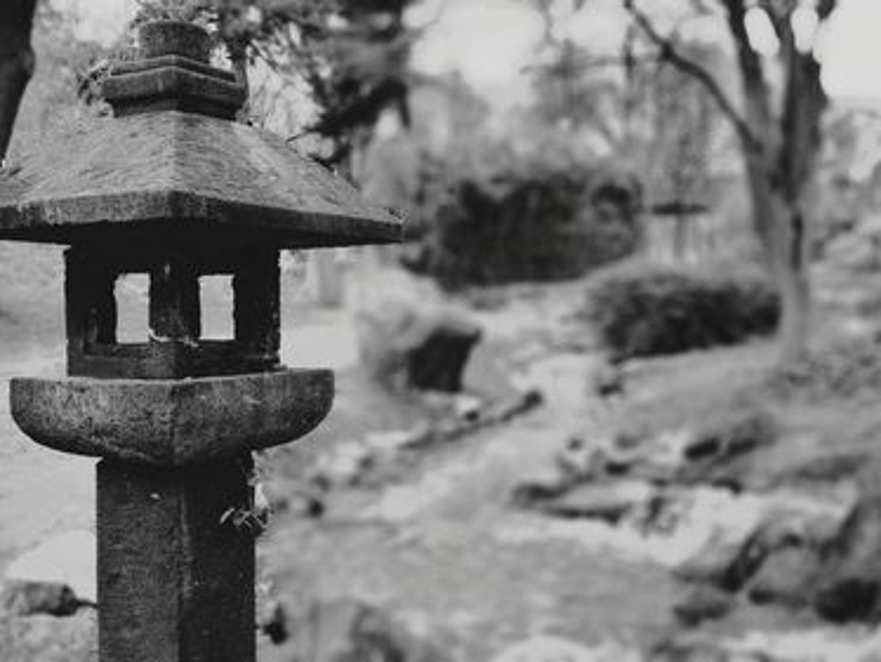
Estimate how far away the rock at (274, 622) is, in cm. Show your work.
Opposite edges: (275, 600), (275, 645)
Real size ≈ 21.6 cm
Size in the image = 645 − 600 = 45 px
Focal length ≈ 950 px
Depth = focal length × real size ÷ size in the image = 950 × 21.6 ÷ 45 = 456.0 cm
